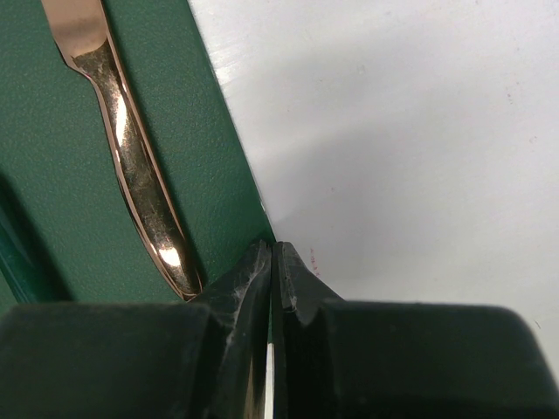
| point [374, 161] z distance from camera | 14 centimeters |
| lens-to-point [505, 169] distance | 15 centimeters |
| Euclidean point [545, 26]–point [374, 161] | 8 centimeters |
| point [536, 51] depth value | 14 centimeters |
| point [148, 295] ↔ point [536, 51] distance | 19 centimeters |
